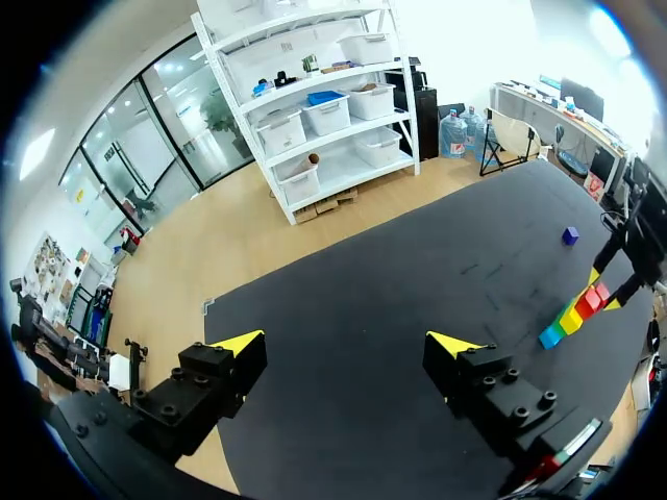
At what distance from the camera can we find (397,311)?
33.8 centimetres

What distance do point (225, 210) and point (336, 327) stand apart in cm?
217.1

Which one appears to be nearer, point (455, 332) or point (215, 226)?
point (455, 332)

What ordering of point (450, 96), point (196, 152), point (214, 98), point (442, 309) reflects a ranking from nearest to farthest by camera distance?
point (442, 309) < point (450, 96) < point (214, 98) < point (196, 152)

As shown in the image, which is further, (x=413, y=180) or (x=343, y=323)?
(x=413, y=180)

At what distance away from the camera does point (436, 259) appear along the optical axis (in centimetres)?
37.8

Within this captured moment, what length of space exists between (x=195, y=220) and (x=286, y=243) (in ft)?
4.853

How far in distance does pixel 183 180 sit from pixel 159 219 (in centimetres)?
75.3

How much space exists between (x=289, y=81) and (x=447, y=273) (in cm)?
147.5

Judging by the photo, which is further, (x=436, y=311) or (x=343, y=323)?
(x=343, y=323)

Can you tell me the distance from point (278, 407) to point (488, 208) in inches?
22.79

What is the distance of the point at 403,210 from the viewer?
147.1 centimetres

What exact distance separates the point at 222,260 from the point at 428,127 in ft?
6.738

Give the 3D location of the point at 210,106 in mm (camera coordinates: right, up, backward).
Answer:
(-1643, 1820, -1862)

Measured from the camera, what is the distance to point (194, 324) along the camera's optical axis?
49.80 inches

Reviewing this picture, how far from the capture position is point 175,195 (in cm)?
244.2

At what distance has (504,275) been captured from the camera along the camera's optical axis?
32.1 centimetres

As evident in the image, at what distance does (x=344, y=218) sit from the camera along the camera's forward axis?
5.120ft

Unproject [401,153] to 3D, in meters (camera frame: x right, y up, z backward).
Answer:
(0.485, 0.843, -1.651)

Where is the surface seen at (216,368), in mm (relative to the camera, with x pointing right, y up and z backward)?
(-47, -42, -62)

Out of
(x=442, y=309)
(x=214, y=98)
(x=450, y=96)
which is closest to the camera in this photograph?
(x=442, y=309)

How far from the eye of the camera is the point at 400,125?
57.80 inches

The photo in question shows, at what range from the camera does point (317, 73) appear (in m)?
0.997
